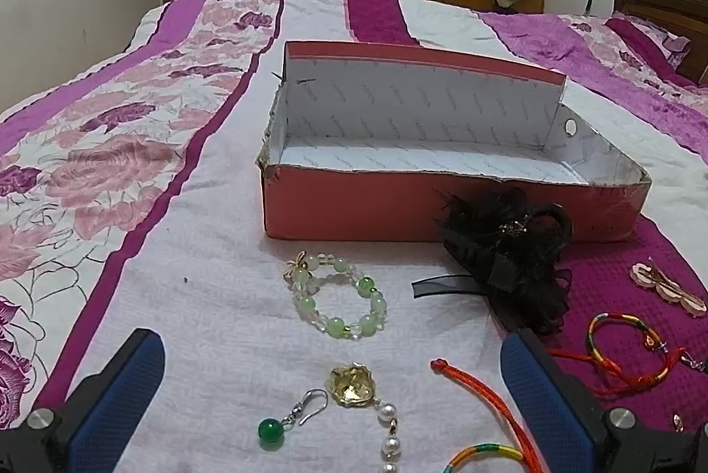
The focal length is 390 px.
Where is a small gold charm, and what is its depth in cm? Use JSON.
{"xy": [350, 383], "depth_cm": 15.0}
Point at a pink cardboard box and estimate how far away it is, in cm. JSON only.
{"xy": [374, 132], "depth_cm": 36.0}
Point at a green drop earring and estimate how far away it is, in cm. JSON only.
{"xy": [271, 430], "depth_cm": 13.0}
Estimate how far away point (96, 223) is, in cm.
23.7
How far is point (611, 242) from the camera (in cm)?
22.8
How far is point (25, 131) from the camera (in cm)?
40.1
